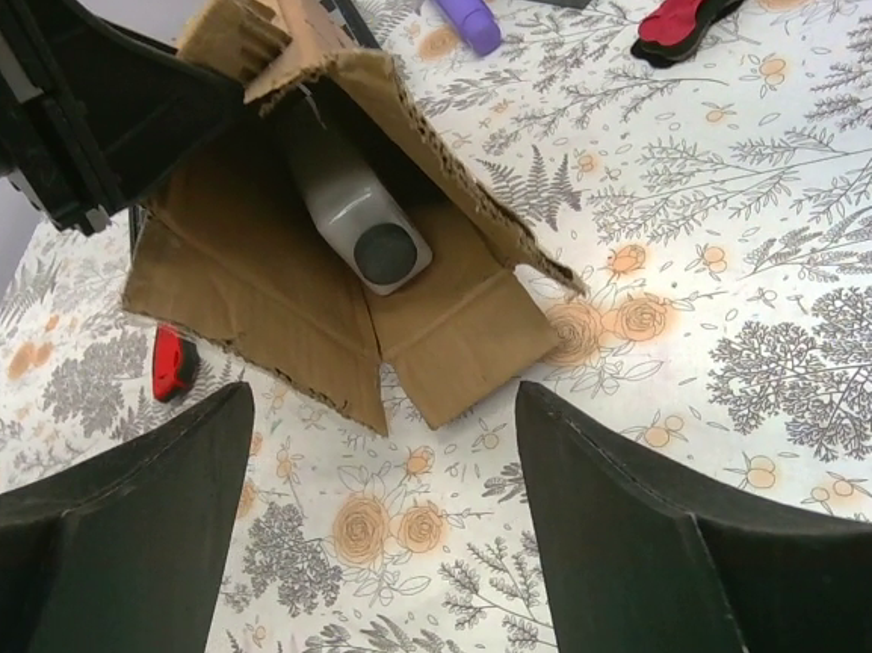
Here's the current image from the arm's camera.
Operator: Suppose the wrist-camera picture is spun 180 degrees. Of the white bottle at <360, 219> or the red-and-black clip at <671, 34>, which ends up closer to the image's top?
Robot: the white bottle
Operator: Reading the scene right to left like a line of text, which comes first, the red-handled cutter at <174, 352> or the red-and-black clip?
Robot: the red-and-black clip
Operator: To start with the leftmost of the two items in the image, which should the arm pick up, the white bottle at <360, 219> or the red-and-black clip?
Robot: the white bottle
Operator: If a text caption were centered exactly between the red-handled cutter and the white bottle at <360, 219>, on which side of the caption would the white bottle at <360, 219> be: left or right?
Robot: right
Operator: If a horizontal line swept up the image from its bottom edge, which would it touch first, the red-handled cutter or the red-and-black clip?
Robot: the red-handled cutter
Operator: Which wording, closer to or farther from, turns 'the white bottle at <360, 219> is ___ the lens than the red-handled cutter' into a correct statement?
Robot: closer to
